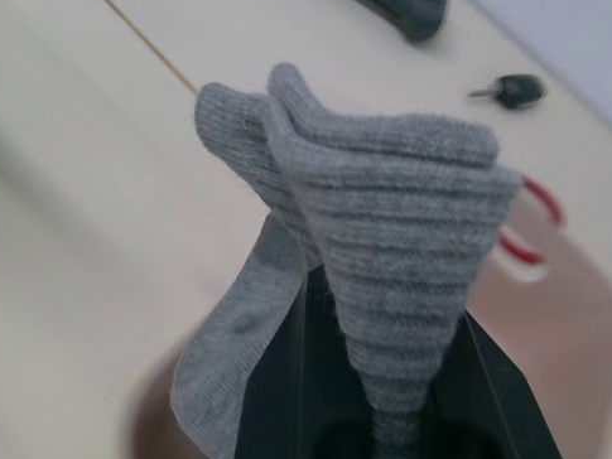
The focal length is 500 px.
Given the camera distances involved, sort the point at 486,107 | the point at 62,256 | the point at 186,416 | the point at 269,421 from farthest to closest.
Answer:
the point at 486,107 → the point at 62,256 → the point at 186,416 → the point at 269,421

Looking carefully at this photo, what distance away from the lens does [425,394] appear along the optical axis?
0.197 feet

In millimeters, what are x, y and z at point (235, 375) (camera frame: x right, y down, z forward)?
(-15, 31, 107)

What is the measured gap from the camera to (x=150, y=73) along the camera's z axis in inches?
13.39

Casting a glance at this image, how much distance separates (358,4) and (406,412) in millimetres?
506

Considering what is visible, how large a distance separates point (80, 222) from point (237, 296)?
18.0 cm

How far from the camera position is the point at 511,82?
1.662 ft

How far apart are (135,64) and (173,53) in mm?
33

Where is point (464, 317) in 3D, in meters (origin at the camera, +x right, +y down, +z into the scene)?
(0.023, 0.013, 0.070)

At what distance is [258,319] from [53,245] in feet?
0.615

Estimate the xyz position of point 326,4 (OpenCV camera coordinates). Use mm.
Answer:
(19, -218, 472)

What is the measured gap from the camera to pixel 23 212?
0.860 feet

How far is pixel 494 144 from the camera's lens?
0.200 ft

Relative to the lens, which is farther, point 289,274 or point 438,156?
point 289,274

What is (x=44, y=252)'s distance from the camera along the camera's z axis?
25.8 cm

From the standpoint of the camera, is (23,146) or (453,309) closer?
(453,309)

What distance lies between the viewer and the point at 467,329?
0.222 feet

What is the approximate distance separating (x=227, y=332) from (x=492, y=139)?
3.17 inches

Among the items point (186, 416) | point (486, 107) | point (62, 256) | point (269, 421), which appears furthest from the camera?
point (486, 107)

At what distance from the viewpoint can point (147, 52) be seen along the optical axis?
34.6 centimetres

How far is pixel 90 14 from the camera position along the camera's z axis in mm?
338

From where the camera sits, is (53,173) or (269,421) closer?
(269,421)

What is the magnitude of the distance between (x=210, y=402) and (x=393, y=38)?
46.8 centimetres
